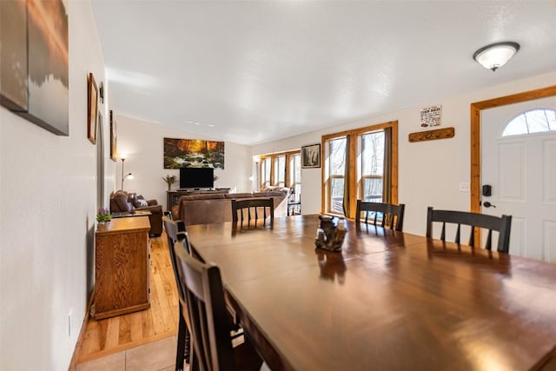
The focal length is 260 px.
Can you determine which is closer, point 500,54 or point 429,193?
point 500,54

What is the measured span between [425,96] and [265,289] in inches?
142

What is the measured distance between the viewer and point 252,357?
3.42ft

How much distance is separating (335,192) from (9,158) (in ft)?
16.9

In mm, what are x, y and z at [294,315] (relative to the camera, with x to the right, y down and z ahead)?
(48, 367, 730)

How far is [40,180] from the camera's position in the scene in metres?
1.06

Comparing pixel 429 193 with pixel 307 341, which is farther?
pixel 429 193

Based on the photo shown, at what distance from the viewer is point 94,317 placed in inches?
85.1

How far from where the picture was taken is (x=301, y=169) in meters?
6.27

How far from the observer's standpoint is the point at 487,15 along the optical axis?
188 cm

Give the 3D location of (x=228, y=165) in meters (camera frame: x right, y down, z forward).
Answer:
(-1.62, -0.66, 8.57)

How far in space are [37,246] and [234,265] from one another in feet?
2.55

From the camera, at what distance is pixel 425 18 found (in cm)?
197

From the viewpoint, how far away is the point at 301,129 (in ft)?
19.3

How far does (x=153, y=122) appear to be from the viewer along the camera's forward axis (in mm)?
7191

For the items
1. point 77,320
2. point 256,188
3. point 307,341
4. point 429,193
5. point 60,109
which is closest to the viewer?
point 307,341

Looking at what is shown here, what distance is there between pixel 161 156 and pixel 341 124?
521 cm

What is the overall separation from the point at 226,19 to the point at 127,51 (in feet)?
5.41

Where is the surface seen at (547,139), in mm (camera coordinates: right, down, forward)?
(2698, -461, 2594)

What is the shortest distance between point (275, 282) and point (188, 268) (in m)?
0.40

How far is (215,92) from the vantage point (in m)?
4.25

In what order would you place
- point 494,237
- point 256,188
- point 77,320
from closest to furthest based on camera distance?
point 77,320, point 494,237, point 256,188

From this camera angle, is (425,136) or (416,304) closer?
(416,304)
